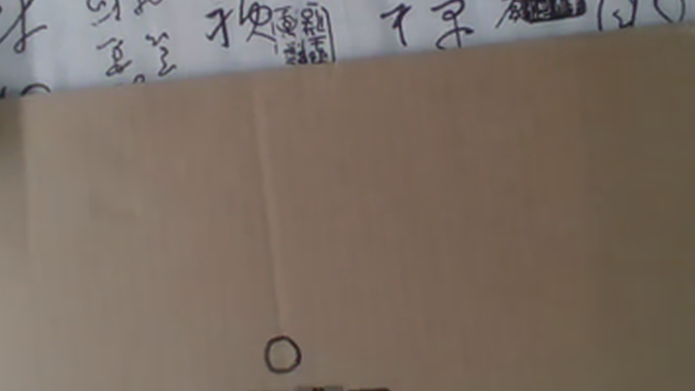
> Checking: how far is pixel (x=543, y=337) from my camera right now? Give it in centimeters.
41.6 cm
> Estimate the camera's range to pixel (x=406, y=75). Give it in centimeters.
41.8 cm
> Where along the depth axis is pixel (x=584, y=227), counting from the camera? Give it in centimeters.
41.8 cm
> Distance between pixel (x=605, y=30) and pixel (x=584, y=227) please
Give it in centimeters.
9.5 cm
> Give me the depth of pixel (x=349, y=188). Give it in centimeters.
41.6 cm
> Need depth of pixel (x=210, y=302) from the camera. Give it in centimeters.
41.3 cm
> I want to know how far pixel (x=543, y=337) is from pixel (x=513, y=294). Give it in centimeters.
2.4 cm
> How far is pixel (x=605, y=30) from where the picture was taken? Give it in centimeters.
42.2 cm
